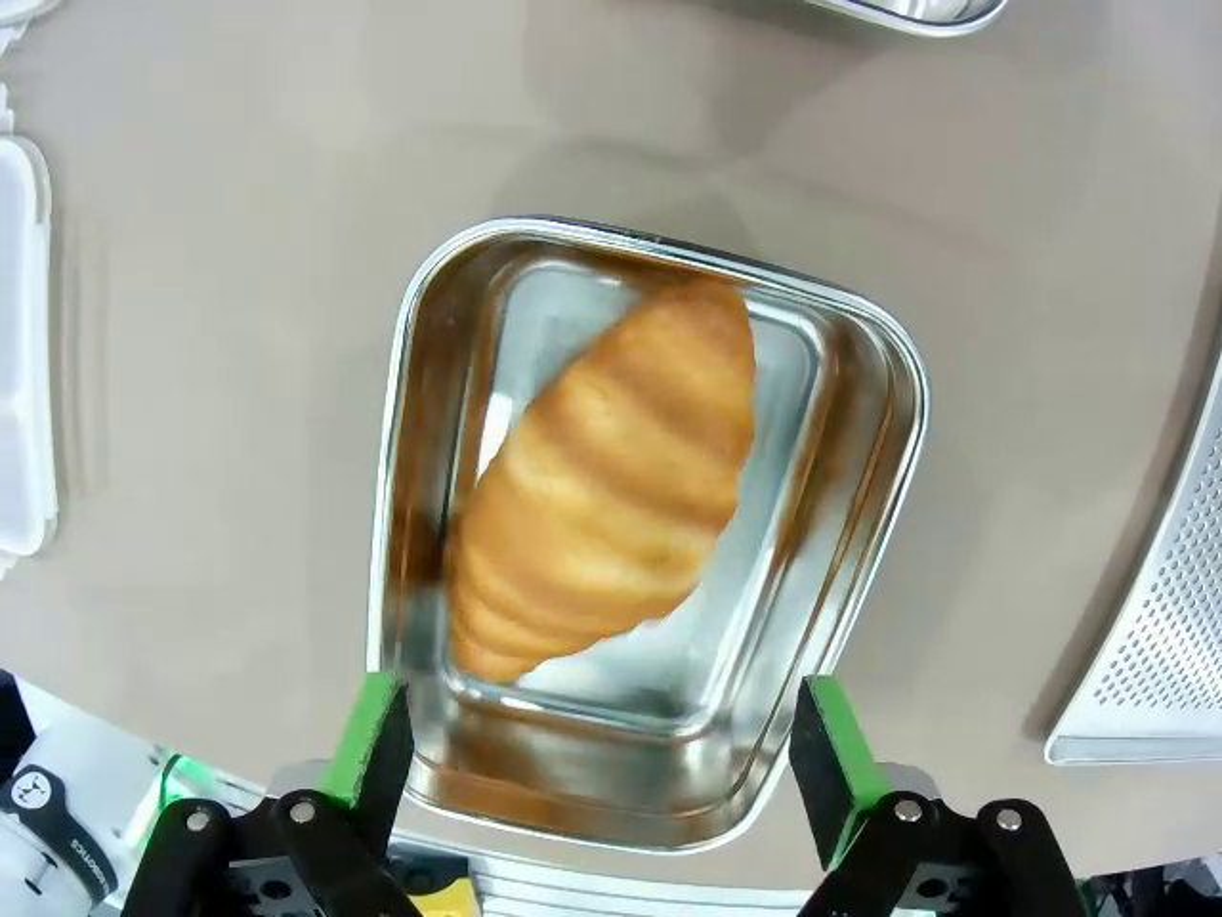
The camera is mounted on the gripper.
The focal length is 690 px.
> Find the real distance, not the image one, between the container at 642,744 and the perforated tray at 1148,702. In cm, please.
I'd say 25.5 cm.
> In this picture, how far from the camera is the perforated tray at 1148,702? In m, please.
Estimated at 0.255 m.
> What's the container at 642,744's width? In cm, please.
12.7 cm wide.
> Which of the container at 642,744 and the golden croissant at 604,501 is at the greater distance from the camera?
The container is the farther one.
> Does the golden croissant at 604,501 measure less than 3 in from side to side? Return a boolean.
true
